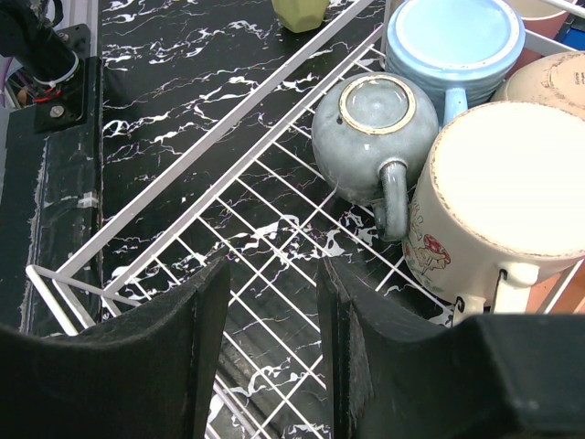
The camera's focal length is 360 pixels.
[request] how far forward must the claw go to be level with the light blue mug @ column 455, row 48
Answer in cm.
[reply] 18.7 cm from the fingertips.
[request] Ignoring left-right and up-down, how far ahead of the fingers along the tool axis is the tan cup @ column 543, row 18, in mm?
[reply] About 241 mm, forward only.
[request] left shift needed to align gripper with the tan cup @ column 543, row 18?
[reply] No.
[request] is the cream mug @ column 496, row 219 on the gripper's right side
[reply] Yes.
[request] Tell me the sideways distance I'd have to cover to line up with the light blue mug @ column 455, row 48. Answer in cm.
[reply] Roughly 13.3 cm to the right for the light blue mug @ column 455, row 48.
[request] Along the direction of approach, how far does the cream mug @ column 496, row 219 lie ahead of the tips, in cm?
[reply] The cream mug @ column 496, row 219 is 3.2 cm ahead.
